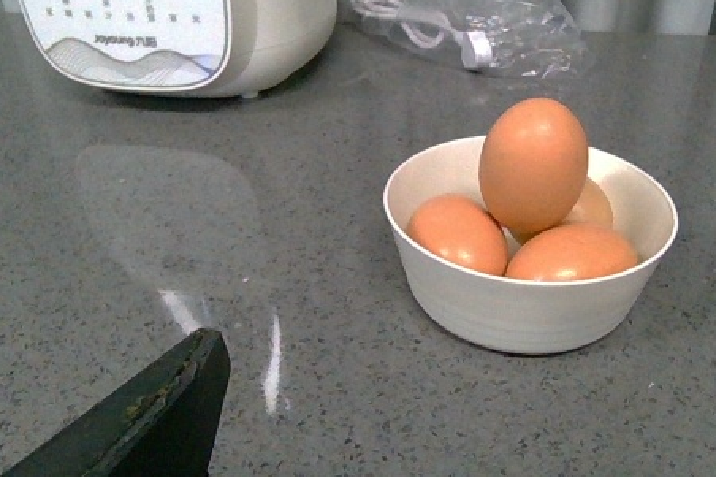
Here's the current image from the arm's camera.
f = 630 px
Operator: Tell me the gap between the fingertips and the topmost egg located at (534, 159). Answer in a sentence.
Robot: Measured from the fingertips, the topmost egg located at (534, 159) is 14.5 centimeters away.
Operator: Left of the end effector or right of it, where's the white bowl located at (502, 314)? Answer in a sentence.
Robot: To bring the tool in line with the white bowl located at (502, 314), nudge it right.
Operator: How far forward until the jaws are level with the white bowl located at (502, 314)? Answer in a sentence.
Robot: Along the gripper's pointing direction, the white bowl located at (502, 314) lies ahead of the fingertips by 10.3 centimeters.
